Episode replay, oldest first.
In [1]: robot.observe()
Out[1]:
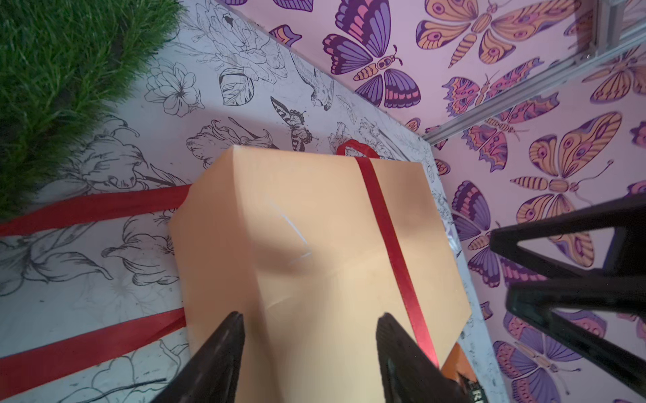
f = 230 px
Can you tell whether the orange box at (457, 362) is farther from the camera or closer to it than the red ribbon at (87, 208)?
farther
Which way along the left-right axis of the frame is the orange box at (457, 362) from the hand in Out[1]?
right
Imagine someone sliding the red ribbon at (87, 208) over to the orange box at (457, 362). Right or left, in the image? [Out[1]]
right
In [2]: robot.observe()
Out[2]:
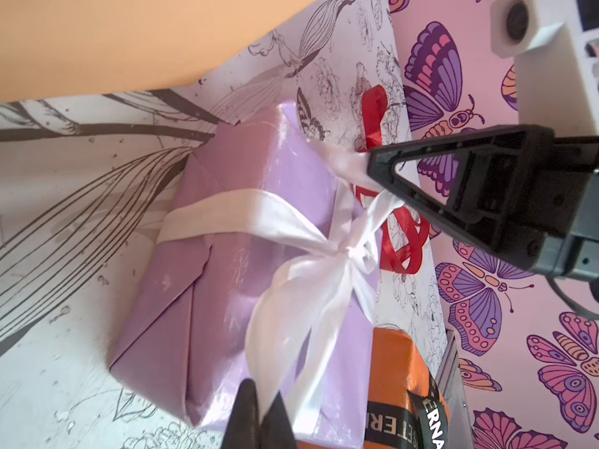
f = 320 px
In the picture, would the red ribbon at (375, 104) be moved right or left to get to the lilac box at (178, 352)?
left
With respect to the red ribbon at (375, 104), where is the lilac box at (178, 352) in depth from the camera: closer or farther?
closer
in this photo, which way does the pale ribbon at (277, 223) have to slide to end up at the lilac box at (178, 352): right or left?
left
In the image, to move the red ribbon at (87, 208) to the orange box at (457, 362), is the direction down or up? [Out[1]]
down
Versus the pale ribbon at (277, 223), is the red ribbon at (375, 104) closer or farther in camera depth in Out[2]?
farther
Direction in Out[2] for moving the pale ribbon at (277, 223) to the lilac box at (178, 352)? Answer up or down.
down
